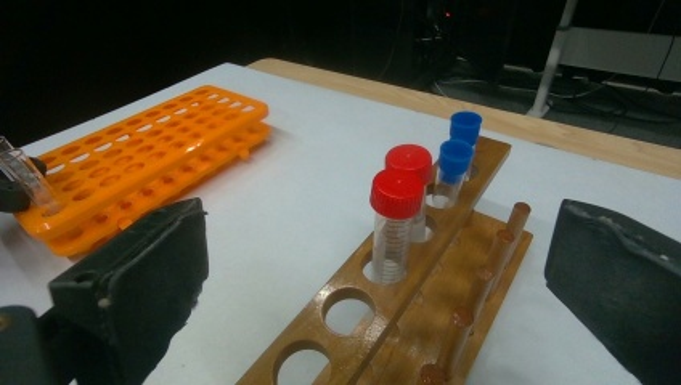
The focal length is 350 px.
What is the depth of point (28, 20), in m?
0.856
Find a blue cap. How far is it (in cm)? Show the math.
Position in the image: (464, 121)
Edges: (449, 121), (478, 130)
Apparent size = sqrt((478 - 449)**2 + (130 - 121)**2) = 30 px
Real size ~ 1.6 cm
Distance = focal length * real size / apparent size = 350 * 1.6 / 30 = 18.7 cm
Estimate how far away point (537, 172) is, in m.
0.345
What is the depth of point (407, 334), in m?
0.213
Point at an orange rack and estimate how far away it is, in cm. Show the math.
Position in the image: (121, 170)
Edges: (25, 228), (245, 96)
Apparent size = sqrt((245 - 25)**2 + (228 - 96)**2) = 257 px
Real size ~ 24.1 cm
Distance = focal length * real size / apparent size = 350 * 24.1 / 257 = 32.8 cm
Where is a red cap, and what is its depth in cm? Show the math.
Position in the image: (395, 199)
Edges: (372, 191), (422, 198)
Apparent size = sqrt((422 - 372)**2 + (198 - 191)**2) = 50 px
Real size ~ 1.9 cm
Distance = focal length * real size / apparent size = 350 * 1.9 / 50 = 13.3 cm
